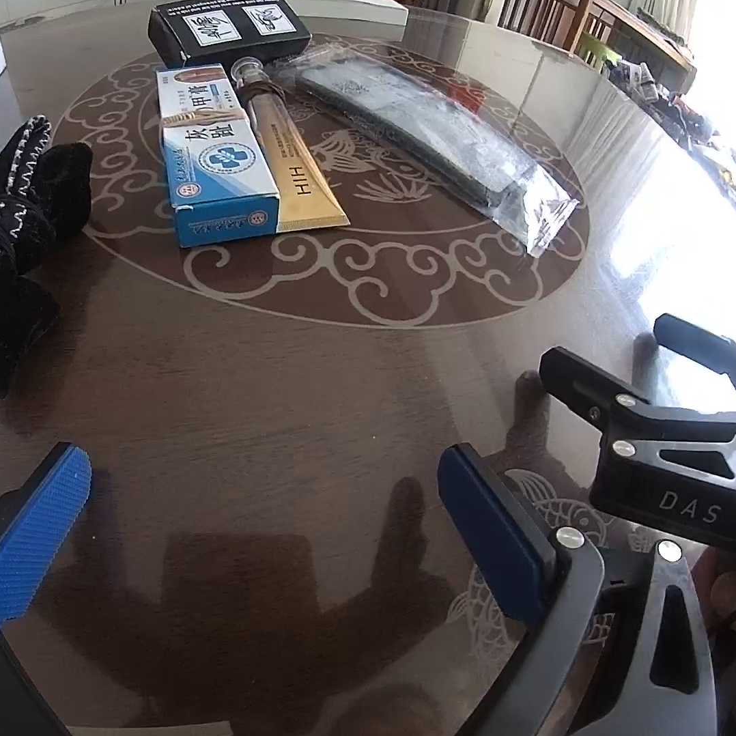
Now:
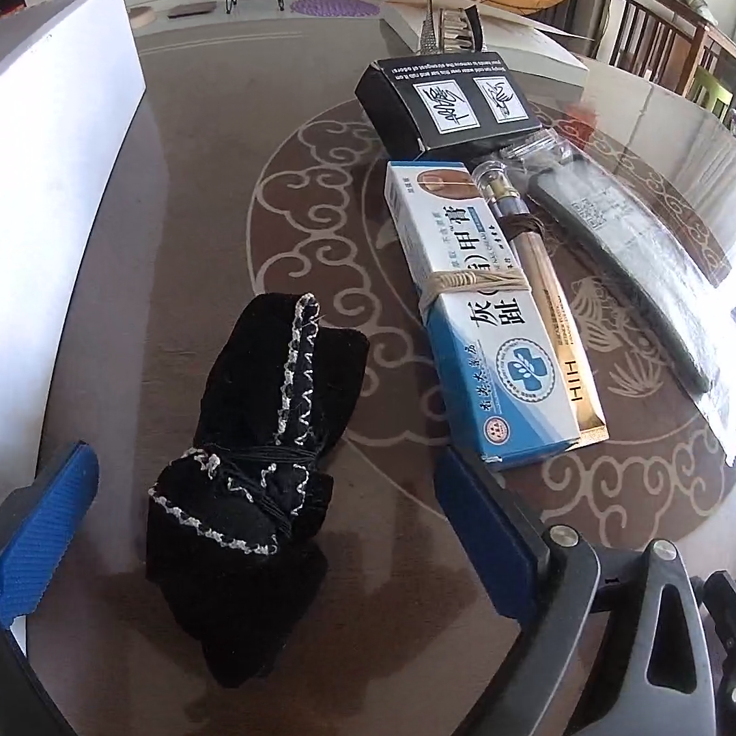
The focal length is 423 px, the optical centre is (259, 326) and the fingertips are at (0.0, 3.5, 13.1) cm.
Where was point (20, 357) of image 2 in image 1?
out of view
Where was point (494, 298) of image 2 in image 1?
[211, 126]
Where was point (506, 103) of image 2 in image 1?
[273, 21]
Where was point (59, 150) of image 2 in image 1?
out of view
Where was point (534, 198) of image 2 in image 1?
[299, 85]
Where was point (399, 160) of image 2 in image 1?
[167, 70]
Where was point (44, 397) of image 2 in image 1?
out of view
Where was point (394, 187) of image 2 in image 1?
[156, 85]
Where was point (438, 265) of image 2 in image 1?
[167, 115]
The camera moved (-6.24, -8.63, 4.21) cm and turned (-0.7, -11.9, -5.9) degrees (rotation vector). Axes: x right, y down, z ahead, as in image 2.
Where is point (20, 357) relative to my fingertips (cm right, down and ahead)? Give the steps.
Same point in image 1: out of view, so can't triangulate
Depth ≈ 13.7 cm
Right of the camera ≈ -8.8 cm
Down from the camera ≈ 1.1 cm
From the fingertips = (right, down, depth) − fingertips = (-8.8, 1.1, 13.7) − (0.0, 3.5, 13.1) = (-8.8, -2.4, 0.6) cm
If I closed now, would that point be between the fingertips? no
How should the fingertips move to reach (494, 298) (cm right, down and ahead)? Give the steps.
Same point in image 1: (211, 126)
Lens distortion: too large to triangulate
Depth ≈ 13.8 cm
Right of the camera ≈ 8.6 cm
Down from the camera ≈ -1.0 cm
From the fingertips = (right, down, depth) − fingertips = (8.6, -1.0, 13.8) − (0.0, 3.5, 13.1) = (8.6, -4.5, 0.7) cm
If I closed now, would that point be between the fingertips? no
